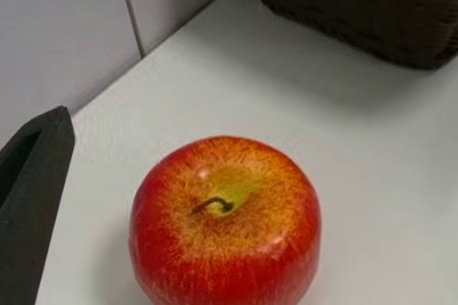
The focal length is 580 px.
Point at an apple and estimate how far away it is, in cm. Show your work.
Pixel: (225, 234)
Edge pixels: (131, 226), (319, 244)
Size in the image = sqrt((319 - 131)^2 + (244 - 226)^2) = 189 px
Actual size: about 7.7 cm
Depth = focal length * actual size / size in the image = 580 * 7.7 / 189 = 23.6 cm
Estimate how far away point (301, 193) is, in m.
0.236
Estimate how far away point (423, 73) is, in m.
0.355
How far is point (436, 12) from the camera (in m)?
0.296
